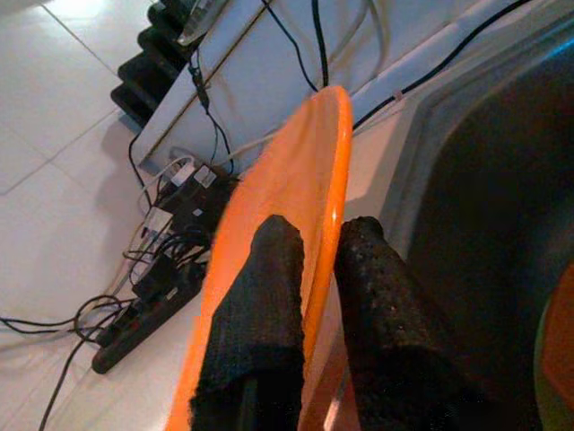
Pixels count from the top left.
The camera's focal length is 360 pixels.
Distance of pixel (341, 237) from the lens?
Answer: 9.0 cm.
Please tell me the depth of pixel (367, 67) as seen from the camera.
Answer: 46.1 cm.
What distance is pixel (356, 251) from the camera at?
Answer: 8.1 cm.
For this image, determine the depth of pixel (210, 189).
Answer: 68.6 cm.
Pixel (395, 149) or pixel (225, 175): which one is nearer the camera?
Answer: Pixel (395, 149).
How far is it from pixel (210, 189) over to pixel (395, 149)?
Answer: 40.7 cm.
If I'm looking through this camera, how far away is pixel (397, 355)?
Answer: 6.0 cm.
